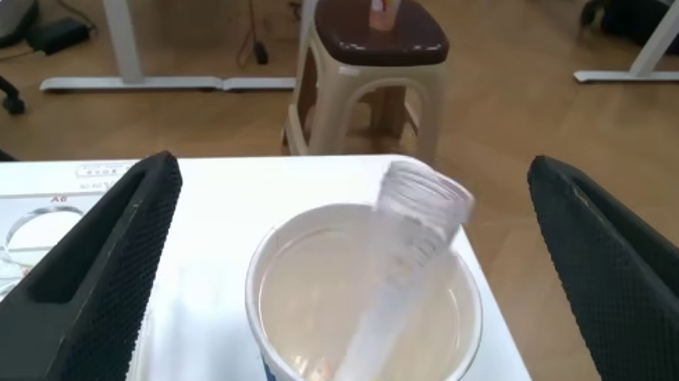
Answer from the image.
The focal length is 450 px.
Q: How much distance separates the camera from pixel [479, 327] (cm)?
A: Approx. 14.3 centimeters
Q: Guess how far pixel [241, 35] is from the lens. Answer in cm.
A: Approx. 186.7 centimeters
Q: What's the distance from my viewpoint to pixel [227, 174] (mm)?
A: Approx. 300 millimeters
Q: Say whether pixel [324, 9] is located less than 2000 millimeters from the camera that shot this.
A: Yes
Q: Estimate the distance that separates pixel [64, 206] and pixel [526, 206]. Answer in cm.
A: Approx. 133.8 centimeters
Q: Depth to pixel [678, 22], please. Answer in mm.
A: Approx. 1750 millimeters
